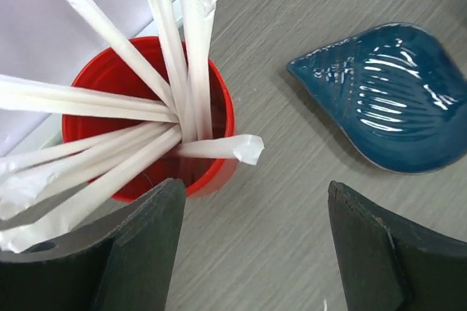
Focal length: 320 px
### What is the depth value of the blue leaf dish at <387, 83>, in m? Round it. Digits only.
0.35

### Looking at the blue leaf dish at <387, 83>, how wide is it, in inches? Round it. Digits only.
7

